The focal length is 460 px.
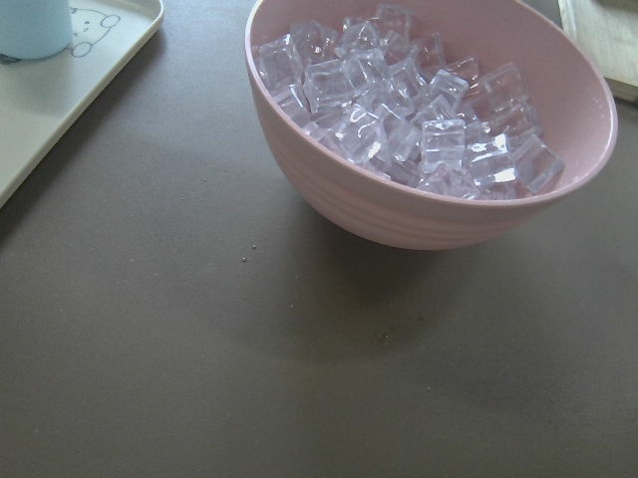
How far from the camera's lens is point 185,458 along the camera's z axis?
0.213 meters

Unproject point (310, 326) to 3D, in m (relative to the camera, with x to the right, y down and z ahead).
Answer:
(-0.005, 0.047, 0.258)

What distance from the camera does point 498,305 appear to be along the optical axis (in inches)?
11.19

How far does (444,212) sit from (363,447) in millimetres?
121

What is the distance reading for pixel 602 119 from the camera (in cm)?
25.9

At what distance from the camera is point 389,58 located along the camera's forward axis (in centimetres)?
30.0

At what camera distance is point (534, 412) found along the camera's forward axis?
25.0 centimetres

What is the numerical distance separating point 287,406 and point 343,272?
0.281ft

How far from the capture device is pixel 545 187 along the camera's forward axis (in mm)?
258

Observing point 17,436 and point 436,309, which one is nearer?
point 17,436

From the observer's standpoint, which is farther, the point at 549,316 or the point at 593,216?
the point at 593,216

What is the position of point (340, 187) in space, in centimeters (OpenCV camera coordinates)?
(0.9, -2.4, 20.7)

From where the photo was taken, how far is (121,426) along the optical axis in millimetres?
216

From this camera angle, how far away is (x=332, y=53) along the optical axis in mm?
285

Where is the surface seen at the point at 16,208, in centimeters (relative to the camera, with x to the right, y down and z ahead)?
(-17.7, -1.9, 26.9)

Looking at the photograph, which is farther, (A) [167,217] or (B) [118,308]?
(A) [167,217]

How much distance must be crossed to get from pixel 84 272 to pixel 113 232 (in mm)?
29

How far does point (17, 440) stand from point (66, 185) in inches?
5.78

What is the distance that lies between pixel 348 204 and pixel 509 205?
70 mm

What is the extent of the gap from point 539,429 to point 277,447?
13.9 cm

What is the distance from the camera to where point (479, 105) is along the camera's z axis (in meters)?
0.314

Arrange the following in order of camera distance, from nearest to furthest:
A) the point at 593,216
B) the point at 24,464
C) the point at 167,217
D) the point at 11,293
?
the point at 24,464 → the point at 11,293 → the point at 167,217 → the point at 593,216

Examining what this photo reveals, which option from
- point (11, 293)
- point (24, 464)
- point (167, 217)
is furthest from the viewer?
point (167, 217)
